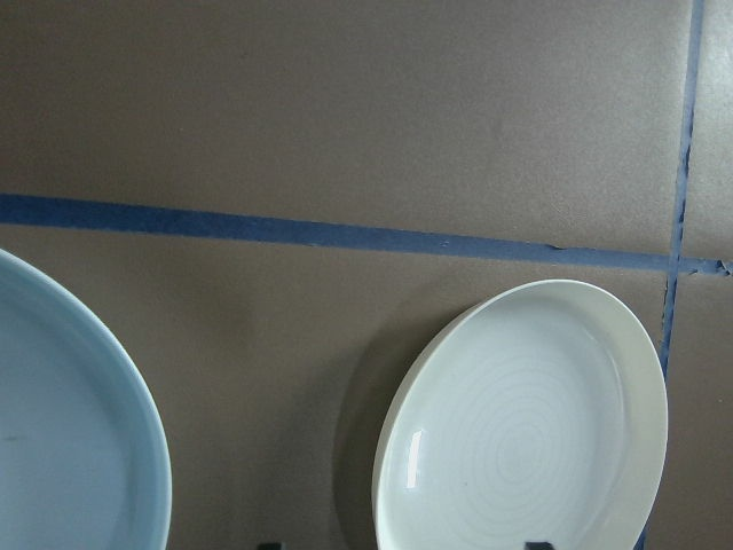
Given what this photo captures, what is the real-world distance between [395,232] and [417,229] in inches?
0.43

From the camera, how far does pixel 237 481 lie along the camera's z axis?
209 millimetres

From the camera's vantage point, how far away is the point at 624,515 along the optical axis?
293 millimetres

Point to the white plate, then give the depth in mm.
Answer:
(521, 424), 267 mm

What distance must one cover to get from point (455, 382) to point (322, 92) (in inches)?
5.39

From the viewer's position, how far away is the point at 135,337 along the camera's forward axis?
0.616 feet

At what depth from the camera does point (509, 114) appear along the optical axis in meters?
0.252

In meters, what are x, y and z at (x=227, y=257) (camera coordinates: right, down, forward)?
(-0.051, -0.010, 0.200)

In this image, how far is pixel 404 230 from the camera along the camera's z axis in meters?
0.232

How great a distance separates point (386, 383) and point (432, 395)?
2.2 centimetres

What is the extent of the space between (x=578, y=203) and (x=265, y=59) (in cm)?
17.1

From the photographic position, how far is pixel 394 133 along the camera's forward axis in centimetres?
22.6

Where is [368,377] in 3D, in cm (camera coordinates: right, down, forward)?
(0.1, 4.0, 23.1)

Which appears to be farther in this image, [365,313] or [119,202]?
[365,313]

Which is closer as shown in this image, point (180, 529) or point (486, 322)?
point (180, 529)

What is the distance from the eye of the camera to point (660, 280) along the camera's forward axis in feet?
1.020

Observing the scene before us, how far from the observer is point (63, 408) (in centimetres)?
17.4
